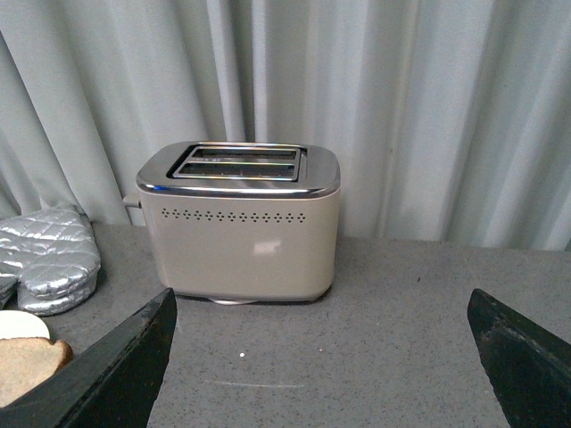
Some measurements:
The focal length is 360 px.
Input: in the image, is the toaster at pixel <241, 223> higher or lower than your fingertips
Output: higher
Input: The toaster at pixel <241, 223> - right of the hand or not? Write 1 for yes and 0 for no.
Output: 0
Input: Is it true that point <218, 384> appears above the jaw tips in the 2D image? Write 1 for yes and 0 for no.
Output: 0
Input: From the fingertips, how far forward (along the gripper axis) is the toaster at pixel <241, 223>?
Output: around 280 millimetres
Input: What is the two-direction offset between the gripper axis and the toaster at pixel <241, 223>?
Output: left: 61 millimetres, down: 143 millimetres
